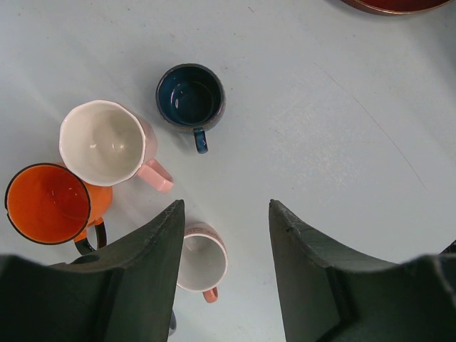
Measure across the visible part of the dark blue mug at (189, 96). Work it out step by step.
Real span ≈ 7.9 cm
Edge pixels: (165, 73), (216, 122)
Span in pixels = √((216 − 165)² + (122 − 73)²) = 71 px
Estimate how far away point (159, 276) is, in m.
0.095
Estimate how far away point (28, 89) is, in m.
0.360
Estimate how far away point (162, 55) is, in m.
0.371
